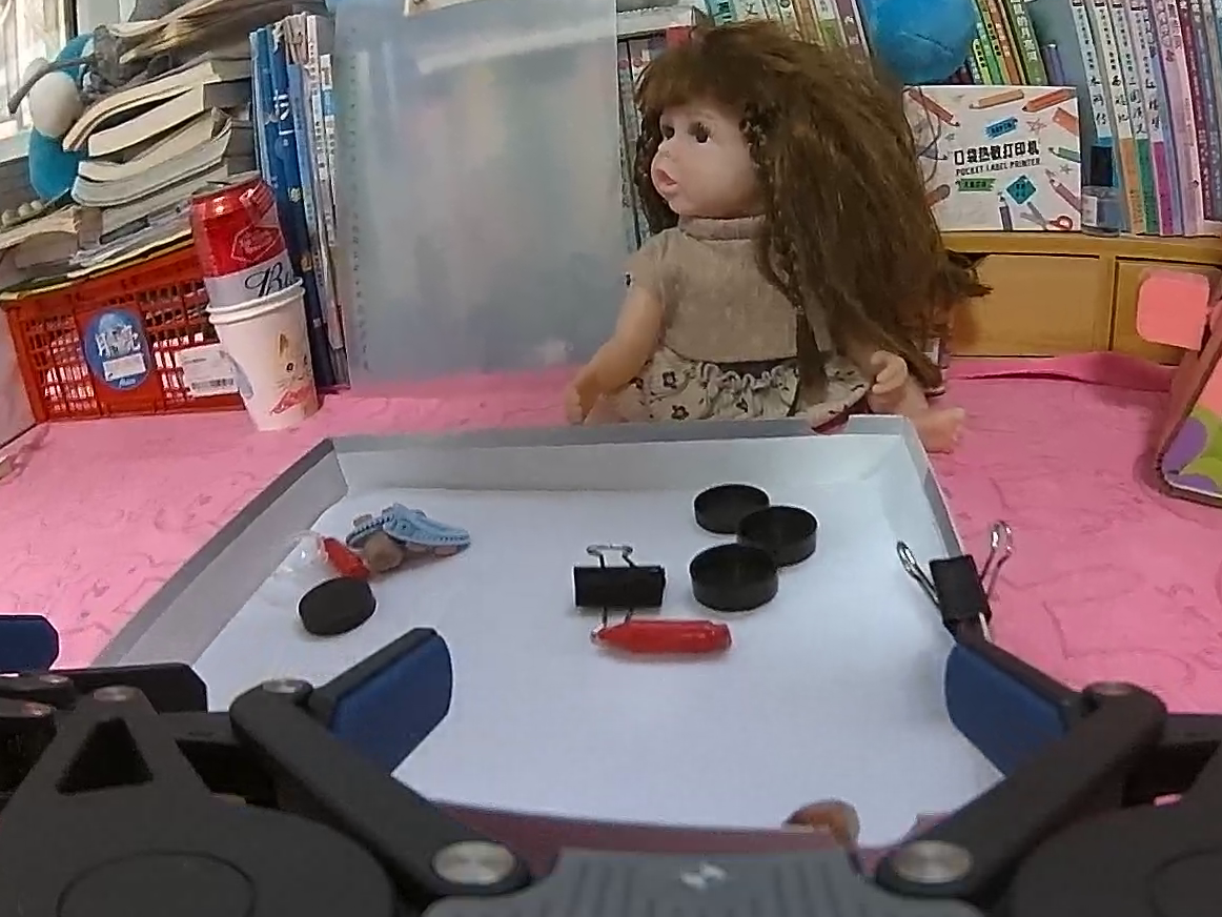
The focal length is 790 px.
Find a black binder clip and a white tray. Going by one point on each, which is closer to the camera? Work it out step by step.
Black binder clip: at (624, 585), depth ≈ 29.0 cm
White tray: at (822, 698), depth ≈ 24.1 cm
Compare the depths: 24.1 < 29.0
Closer: white tray
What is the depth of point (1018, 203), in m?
0.467
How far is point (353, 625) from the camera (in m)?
0.288
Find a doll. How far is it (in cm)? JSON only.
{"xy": [799, 281], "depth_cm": 39.8}
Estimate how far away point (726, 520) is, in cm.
33.8
